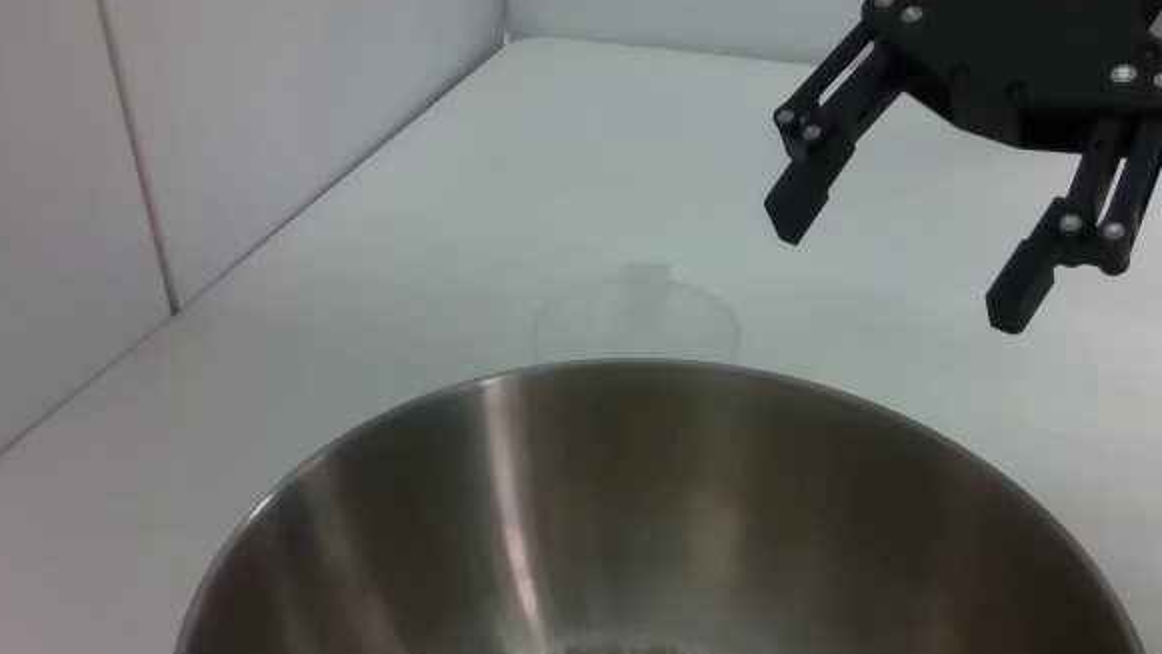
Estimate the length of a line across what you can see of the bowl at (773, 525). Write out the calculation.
Actual size ~ 21.6 cm
Edge pixels: (187, 619), (1127, 619)
Size in the image = 1127 - 187 = 940 px
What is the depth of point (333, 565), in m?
0.341
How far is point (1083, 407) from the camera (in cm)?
48.3
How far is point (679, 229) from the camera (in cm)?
61.5
